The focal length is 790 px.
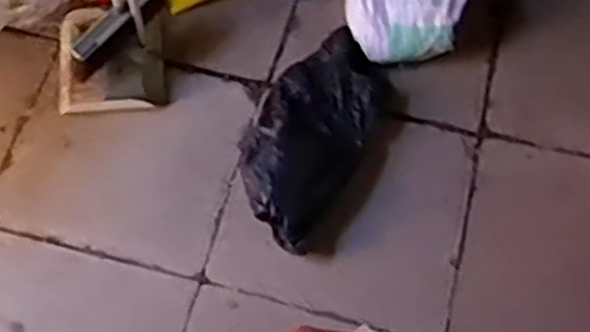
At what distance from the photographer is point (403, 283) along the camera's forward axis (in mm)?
1687

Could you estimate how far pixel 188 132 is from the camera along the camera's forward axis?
1.91 m

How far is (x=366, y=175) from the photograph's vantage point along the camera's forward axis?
1.77 m

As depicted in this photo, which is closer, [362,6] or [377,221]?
[377,221]

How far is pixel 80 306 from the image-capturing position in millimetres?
1643

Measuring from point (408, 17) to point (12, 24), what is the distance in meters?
1.00

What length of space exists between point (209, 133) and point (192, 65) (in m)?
0.21

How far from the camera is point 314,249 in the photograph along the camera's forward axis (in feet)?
5.47

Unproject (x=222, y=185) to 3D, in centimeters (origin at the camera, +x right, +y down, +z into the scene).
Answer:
(-17.0, 4.5, 185.1)

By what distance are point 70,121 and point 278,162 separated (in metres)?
0.54

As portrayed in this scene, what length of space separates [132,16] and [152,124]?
10.34 inches

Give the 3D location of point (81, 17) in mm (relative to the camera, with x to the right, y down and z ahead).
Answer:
(-532, -369, 1976)

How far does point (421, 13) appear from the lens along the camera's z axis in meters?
1.89

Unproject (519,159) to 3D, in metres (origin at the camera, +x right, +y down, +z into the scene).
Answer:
(0.525, -0.015, 1.860)

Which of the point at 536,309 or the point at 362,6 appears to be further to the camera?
the point at 362,6

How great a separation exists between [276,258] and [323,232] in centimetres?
11.4

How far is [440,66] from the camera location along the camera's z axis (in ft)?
6.46

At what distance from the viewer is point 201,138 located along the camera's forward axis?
75.32 inches

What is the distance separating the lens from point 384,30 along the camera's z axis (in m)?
1.93

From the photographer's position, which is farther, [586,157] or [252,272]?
[586,157]

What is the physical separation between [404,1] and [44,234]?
100.2 centimetres
